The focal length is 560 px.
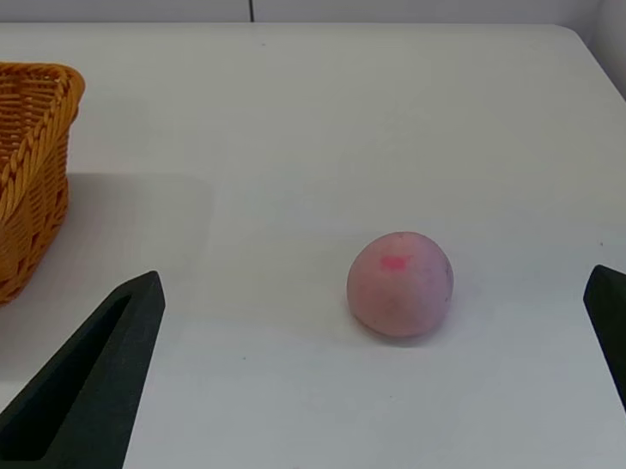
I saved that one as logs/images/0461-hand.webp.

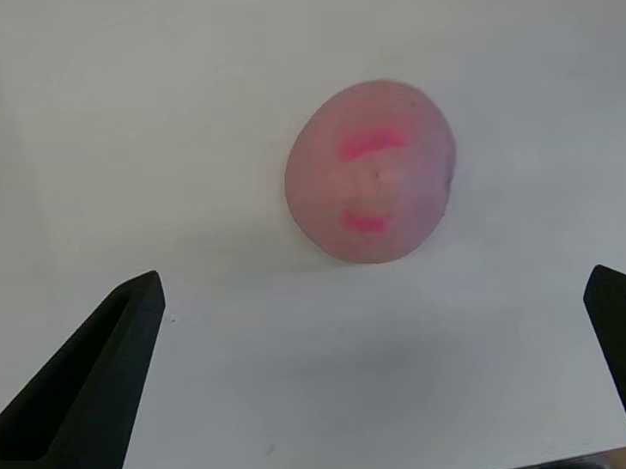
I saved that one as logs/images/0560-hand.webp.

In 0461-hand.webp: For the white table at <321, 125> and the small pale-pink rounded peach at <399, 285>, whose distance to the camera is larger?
the white table

